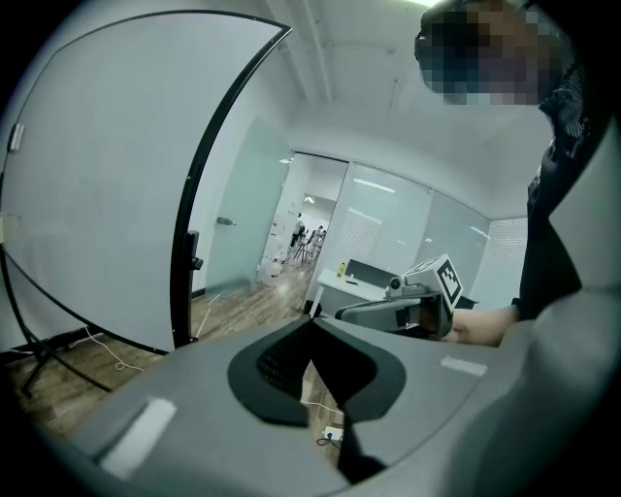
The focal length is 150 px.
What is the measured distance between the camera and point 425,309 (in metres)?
0.16

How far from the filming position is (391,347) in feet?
0.20

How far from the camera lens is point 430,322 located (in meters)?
0.16

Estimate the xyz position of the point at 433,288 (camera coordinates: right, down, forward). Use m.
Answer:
(0.176, 0.061, 0.171)

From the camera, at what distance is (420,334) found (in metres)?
0.16

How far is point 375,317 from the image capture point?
15.6 centimetres

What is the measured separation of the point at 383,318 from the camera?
156 mm

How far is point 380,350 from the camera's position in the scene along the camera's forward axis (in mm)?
58

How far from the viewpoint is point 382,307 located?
159mm
